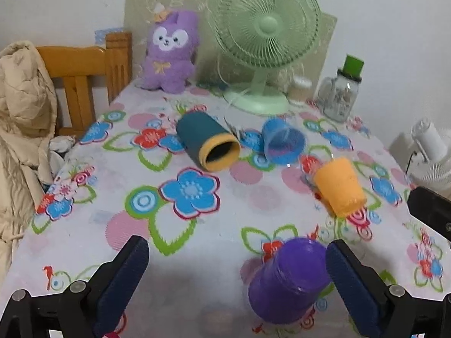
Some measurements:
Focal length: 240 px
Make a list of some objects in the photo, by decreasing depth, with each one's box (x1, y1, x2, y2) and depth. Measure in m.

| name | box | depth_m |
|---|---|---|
| glass jar | [322, 70, 361, 123] | 0.560 |
| wooden chair | [38, 33, 132, 137] | 0.519 |
| purple plush toy | [141, 10, 199, 94] | 0.493 |
| blue plastic cup | [262, 117, 306, 165] | 0.427 |
| orange cup | [313, 157, 367, 218] | 0.313 |
| purple cup | [248, 237, 331, 324] | 0.165 |

